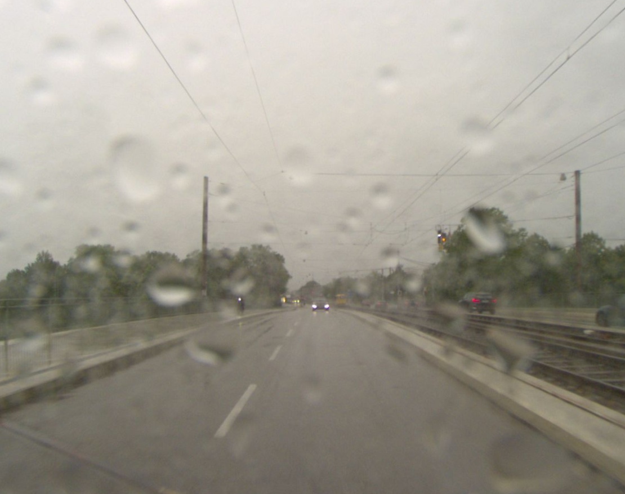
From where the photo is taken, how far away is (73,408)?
756 centimetres

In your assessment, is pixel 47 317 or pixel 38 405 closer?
pixel 38 405

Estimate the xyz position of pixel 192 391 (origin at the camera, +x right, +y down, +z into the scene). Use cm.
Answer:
(-198, 241, 838)

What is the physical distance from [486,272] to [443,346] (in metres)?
59.7

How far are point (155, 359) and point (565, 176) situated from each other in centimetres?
2289

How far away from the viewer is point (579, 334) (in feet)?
51.8

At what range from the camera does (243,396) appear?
25.6ft

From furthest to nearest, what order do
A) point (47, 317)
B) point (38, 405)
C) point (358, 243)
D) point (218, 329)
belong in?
point (358, 243), point (218, 329), point (47, 317), point (38, 405)

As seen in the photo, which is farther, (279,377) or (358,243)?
(358,243)

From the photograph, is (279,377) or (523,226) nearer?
(279,377)

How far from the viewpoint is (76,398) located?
8.18 meters

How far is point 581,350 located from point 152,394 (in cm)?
894

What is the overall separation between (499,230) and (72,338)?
63.4m

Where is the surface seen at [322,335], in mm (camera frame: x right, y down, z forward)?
(351, 3001, 17072)

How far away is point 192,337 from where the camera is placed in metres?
17.4

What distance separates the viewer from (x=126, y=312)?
2387 centimetres

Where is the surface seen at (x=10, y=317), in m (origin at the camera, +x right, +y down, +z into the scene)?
(-8.78, 2.09, 14.96)

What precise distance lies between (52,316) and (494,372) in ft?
48.7

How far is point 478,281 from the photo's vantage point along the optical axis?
230ft

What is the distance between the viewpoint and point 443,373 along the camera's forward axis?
8862 millimetres

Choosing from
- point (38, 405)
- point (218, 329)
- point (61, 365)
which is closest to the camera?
point (38, 405)

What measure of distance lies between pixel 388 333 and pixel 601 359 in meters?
6.89

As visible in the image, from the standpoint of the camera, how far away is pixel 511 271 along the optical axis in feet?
224
